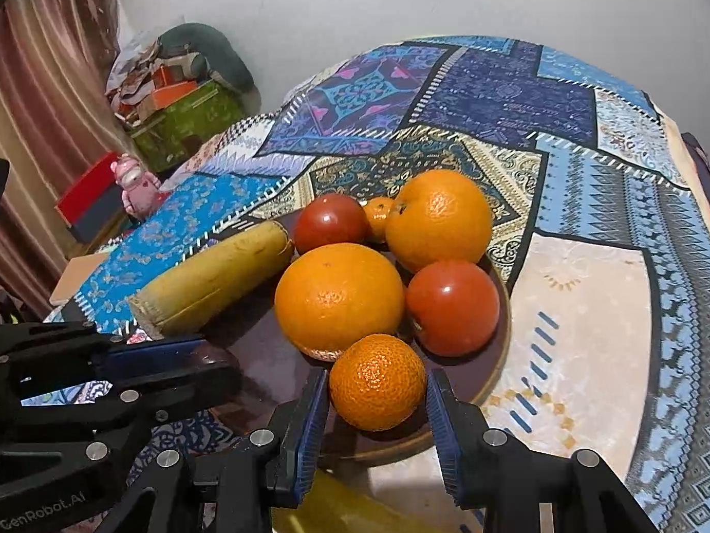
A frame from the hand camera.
**Question:** Is the breadth of the mandarin at (378, 381) smaller than 8 centimetres?
**Answer:** yes

**Question:** Can you tell how far the mandarin at (378, 381) is from the camera?
**Answer:** 10.5 centimetres

